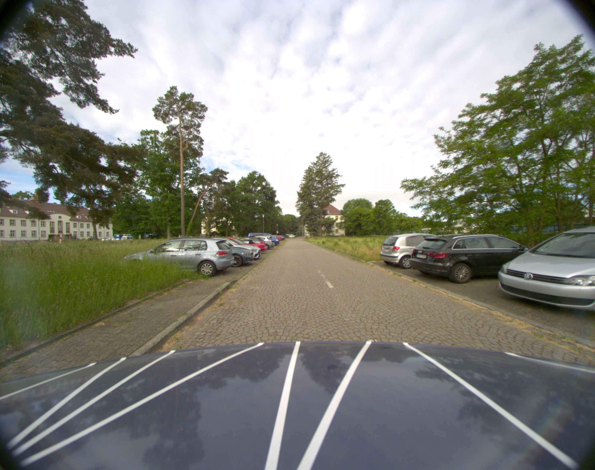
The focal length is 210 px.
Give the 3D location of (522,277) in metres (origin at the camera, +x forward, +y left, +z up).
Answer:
(4.30, -4.60, -0.82)

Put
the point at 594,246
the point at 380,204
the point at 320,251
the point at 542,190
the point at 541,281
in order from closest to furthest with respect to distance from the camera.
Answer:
the point at 541,281, the point at 594,246, the point at 542,190, the point at 320,251, the point at 380,204

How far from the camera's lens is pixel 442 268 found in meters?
6.20

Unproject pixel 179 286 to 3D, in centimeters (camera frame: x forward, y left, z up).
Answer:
(626, 357, -146)

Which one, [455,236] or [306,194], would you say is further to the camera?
[306,194]

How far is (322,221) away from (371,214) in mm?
14955

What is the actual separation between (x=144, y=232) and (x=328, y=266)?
76.8 meters

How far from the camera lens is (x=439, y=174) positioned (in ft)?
45.5

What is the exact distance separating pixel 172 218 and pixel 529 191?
58.4 meters

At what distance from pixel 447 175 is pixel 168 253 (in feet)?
53.5

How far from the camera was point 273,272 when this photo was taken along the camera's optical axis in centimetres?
918

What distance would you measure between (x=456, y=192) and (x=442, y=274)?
748 centimetres

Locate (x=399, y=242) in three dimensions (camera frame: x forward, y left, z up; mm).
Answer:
(9009, -4330, -240)

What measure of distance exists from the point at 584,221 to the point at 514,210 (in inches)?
188

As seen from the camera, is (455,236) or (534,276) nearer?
(534,276)

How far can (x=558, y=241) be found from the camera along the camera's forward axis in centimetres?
480

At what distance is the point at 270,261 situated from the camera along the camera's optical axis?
13568mm

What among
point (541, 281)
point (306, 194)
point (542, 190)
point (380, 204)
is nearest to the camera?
point (541, 281)

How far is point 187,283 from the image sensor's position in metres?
6.57

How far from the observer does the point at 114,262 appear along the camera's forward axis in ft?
17.3

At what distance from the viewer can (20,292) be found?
3.31 meters

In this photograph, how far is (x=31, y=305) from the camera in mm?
3107

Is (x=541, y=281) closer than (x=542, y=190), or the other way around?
(x=541, y=281)
